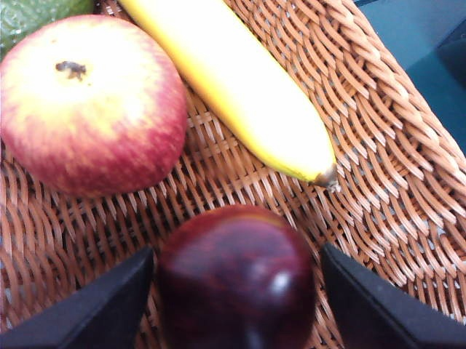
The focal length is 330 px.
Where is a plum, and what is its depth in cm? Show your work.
Pixel: (237, 279)
Edge pixels: (156, 276), (313, 276)
Span in pixels = 313 - 156 = 157 px
Actual span ≈ 5.2 cm
Distance = focal length × actual span / span in pixels = 330 × 5.2 / 157 = 10.9 cm
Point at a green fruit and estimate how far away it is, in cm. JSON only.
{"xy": [36, 14], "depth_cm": 14.1}
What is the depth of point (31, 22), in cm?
14.0
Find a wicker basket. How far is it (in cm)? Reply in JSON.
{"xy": [393, 175], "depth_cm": 14.1}
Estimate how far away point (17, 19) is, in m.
0.139
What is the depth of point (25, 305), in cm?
13.1
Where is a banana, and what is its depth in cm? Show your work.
Pixel: (240, 95)
Edge pixels: (209, 107), (270, 53)
Span in pixels = √((270 - 209)² + (107 - 53)²) = 81 px
Actual span ≈ 3.8 cm
Distance = focal length × actual span / span in pixels = 330 × 3.8 / 81 = 15.5 cm
